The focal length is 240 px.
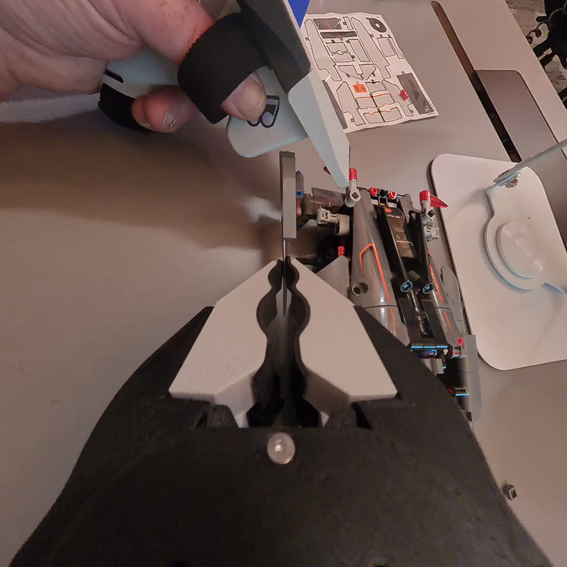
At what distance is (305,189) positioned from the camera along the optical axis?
0.211 m

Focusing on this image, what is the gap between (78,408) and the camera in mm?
137

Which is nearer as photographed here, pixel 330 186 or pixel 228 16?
pixel 228 16

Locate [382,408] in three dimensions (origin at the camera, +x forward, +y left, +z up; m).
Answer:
(0.061, -0.025, -0.032)

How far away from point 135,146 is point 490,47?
500 millimetres

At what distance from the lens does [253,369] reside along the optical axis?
0.228ft

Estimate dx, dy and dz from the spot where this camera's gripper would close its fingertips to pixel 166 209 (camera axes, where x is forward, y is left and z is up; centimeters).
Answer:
(2.3, 8.7, 4.0)

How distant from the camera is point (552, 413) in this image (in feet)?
0.728

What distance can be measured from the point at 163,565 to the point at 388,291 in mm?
134

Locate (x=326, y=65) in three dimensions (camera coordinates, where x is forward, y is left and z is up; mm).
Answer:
(250, -45, 229)

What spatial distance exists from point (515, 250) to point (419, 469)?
11.58 inches

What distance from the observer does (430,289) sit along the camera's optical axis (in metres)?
0.143

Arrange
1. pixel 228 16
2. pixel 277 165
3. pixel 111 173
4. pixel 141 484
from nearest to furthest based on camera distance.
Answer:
1. pixel 141 484
2. pixel 228 16
3. pixel 111 173
4. pixel 277 165

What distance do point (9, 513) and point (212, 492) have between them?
0.167 metres

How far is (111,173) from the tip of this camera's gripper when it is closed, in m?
0.142

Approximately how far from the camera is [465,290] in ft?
0.740

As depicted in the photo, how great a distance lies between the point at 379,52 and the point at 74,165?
33.8cm

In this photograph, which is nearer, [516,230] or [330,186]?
[330,186]

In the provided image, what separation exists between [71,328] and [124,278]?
0.135 ft

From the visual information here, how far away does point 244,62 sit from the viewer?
109 millimetres

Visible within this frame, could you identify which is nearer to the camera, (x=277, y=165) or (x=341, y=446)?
(x=341, y=446)

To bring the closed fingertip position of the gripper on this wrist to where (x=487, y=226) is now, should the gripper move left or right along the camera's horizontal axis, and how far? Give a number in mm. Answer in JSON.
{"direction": "right", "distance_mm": 211}

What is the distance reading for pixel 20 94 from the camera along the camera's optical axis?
0.549 ft

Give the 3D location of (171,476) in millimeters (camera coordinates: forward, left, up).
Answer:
(45, 21, -37)

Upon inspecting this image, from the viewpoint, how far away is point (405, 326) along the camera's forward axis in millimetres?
131

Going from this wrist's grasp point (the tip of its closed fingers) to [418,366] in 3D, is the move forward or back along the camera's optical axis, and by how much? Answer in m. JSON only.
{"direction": "back", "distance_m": 0.081}

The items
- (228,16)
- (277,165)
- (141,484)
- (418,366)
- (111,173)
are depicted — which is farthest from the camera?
(277,165)
